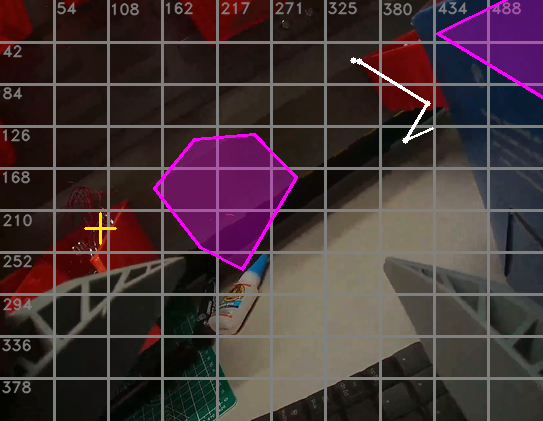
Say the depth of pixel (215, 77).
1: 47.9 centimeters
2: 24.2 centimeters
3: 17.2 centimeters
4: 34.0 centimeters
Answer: 4: 34.0 centimeters
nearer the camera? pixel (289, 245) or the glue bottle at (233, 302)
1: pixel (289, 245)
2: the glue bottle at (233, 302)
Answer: 2: the glue bottle at (233, 302)
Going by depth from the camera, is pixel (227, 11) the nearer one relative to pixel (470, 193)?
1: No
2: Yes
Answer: 2: Yes
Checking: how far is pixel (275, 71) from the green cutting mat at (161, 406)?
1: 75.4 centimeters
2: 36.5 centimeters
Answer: 2: 36.5 centimeters
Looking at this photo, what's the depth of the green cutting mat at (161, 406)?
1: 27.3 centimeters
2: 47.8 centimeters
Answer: 1: 27.3 centimeters
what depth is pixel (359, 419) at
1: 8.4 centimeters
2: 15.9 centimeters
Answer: 2: 15.9 centimeters
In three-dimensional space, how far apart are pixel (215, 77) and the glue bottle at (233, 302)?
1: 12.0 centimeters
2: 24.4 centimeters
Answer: 2: 24.4 centimeters
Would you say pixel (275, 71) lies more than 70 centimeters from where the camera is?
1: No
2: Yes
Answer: 1: No
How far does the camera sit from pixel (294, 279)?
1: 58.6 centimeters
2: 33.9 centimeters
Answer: 2: 33.9 centimeters
